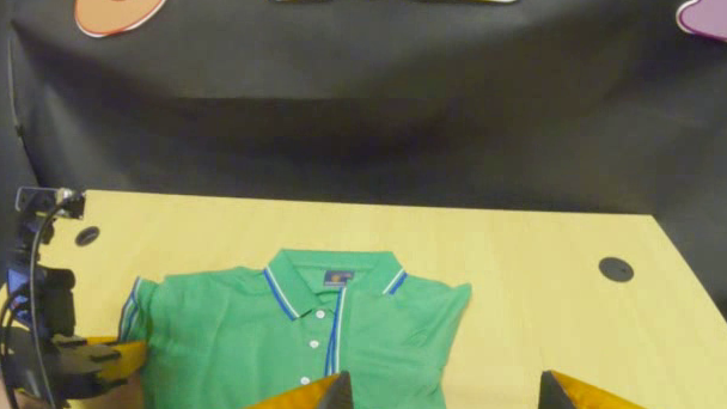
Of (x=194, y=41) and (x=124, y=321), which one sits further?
(x=194, y=41)

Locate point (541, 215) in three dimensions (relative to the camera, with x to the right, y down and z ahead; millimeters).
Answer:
(257, 15, 529)

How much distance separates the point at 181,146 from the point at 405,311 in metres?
0.540

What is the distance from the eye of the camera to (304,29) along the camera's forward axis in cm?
49.9

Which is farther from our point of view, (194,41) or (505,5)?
(194,41)

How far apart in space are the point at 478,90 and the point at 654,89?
24.9 centimetres

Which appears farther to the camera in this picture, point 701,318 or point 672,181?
point 672,181

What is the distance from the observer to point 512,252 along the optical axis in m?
0.461

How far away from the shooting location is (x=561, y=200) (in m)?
0.559

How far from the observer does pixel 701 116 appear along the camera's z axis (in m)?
0.395

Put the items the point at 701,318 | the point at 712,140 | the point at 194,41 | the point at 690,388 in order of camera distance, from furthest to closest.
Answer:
the point at 194,41, the point at 712,140, the point at 701,318, the point at 690,388

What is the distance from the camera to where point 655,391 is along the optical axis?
25.4 centimetres

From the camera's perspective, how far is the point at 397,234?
0.520 meters

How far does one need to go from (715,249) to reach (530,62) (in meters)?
0.473

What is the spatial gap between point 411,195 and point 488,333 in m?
0.314

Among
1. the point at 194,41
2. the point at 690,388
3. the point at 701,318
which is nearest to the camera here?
the point at 690,388

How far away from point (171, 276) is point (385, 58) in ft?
1.376

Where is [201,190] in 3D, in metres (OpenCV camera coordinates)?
(-0.319, -0.037, 0.723)

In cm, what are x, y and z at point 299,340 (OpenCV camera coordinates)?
(-6.8, 14.9, 36.6)

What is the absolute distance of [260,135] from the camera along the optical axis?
0.619 m

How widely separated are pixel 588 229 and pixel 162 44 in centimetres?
75.8

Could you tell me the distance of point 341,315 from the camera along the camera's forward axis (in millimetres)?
385

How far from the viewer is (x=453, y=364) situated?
13.05 inches
